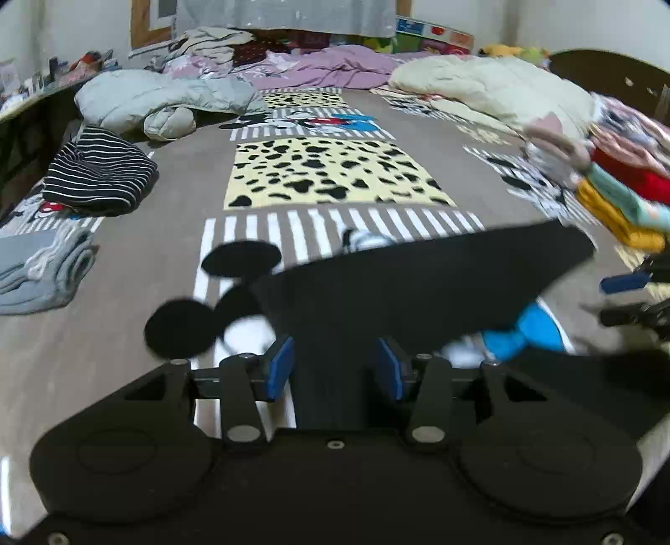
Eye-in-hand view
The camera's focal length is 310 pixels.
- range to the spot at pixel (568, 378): 19.0 cm
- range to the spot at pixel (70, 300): 22.2 cm
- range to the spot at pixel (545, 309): 26.3 cm
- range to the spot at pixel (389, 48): 138.8 cm
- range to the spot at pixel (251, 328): 22.6 cm
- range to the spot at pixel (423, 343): 21.4 cm
